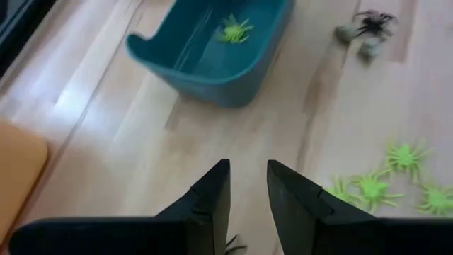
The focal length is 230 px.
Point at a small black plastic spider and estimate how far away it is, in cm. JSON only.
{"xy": [376, 20], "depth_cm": 19.6}
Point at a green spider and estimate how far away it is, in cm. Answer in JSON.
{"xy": [373, 188], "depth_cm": 15.5}
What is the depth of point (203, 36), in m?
0.224
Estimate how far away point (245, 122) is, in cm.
19.0
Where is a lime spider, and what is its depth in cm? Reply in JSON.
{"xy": [405, 156], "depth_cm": 15.8}
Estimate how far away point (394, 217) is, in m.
0.148
